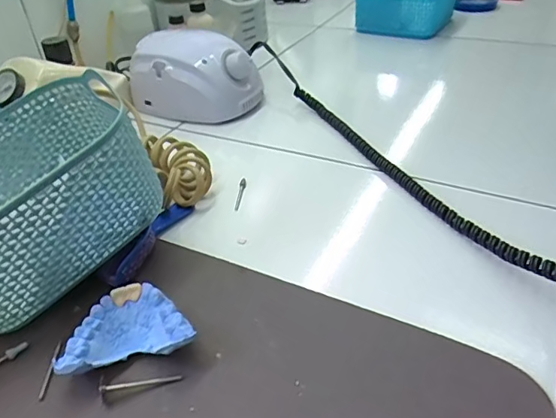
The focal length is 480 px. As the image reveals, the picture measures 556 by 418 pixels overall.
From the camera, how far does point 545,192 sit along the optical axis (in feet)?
4.261

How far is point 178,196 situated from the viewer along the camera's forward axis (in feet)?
1.368

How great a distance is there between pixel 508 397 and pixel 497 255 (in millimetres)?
105

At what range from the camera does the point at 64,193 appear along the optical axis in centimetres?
27.9

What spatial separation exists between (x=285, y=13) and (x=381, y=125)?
370 mm

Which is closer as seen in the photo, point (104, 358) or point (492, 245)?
point (104, 358)

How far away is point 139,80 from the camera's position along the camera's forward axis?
554mm

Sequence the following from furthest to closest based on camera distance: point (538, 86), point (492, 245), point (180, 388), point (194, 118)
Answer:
point (538, 86), point (194, 118), point (492, 245), point (180, 388)

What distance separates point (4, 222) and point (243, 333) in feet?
0.495

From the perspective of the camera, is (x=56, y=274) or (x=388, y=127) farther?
(x=388, y=127)

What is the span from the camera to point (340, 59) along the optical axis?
94.3 cm

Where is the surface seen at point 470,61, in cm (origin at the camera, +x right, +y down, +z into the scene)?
(32.6, -24.9, 81.1)

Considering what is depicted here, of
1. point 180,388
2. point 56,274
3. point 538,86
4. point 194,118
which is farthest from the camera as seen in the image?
point 538,86

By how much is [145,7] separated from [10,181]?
1.278 feet

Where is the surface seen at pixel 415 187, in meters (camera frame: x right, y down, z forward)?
(0.116, -0.018, 0.403)

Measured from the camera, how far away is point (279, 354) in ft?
0.936

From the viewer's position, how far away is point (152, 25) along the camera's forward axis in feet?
2.203

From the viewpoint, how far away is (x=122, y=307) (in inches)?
11.85

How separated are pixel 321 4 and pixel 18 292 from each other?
821 millimetres

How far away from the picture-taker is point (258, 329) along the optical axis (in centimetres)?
30.2

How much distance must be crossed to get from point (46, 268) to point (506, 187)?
1.273 m

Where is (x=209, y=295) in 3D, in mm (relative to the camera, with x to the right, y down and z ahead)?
(-47, 59, 327)
